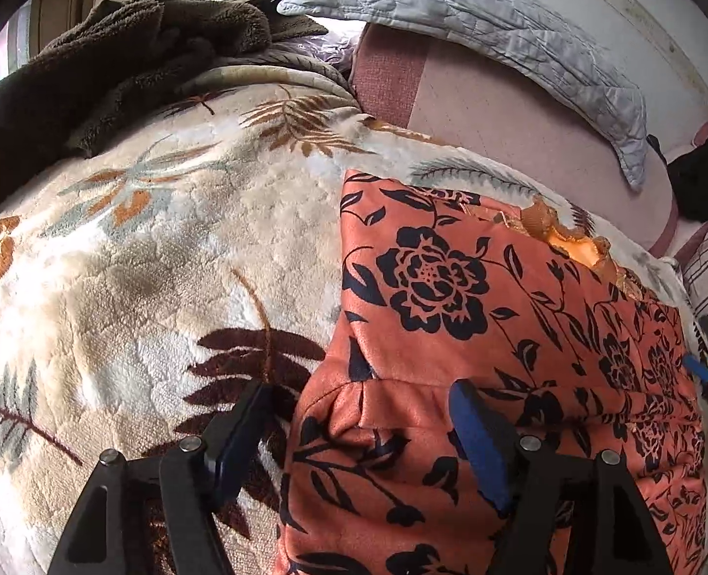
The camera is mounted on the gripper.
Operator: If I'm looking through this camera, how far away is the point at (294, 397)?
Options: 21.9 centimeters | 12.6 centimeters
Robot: 12.6 centimeters
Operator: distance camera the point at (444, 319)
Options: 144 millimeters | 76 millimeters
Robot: 144 millimeters
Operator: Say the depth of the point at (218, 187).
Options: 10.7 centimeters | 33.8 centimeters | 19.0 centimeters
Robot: 19.0 centimeters
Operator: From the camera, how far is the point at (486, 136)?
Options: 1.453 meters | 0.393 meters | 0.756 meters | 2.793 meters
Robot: 0.393 meters
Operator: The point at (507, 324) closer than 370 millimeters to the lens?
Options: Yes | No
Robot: Yes
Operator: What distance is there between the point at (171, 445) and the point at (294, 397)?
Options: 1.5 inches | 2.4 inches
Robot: 2.4 inches
